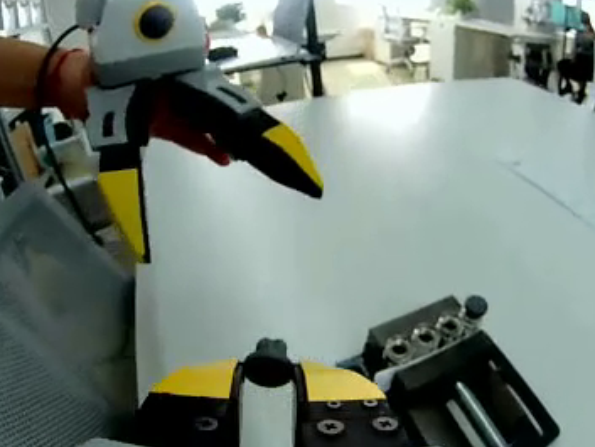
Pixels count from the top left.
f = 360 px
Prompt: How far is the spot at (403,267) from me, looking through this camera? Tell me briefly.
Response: From the lens, the spot at (403,267) is about 14.5 in away.

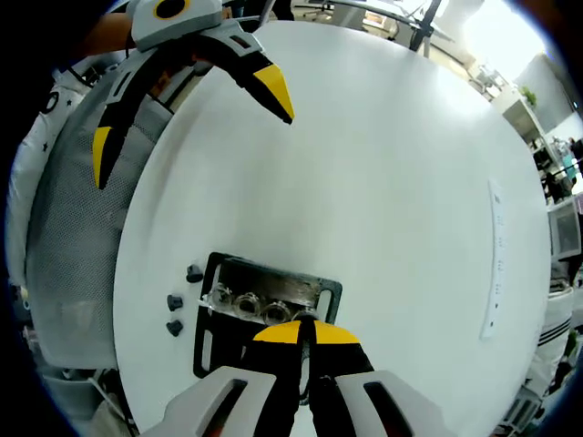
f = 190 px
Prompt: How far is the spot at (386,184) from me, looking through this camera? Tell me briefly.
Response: From the lens, the spot at (386,184) is about 8.4 in away.

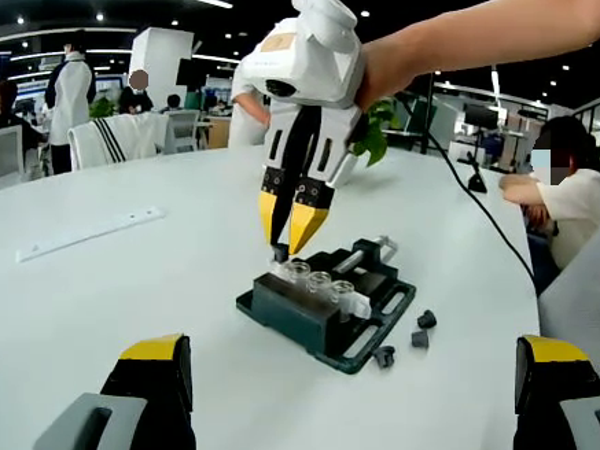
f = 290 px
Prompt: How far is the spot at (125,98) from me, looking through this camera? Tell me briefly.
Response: From the lens, the spot at (125,98) is about 128.9 in away.

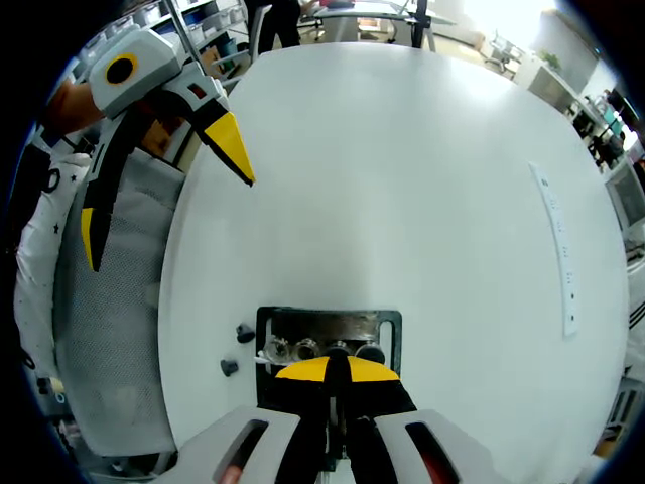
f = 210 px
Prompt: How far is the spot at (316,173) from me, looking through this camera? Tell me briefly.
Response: From the lens, the spot at (316,173) is about 9.4 in away.

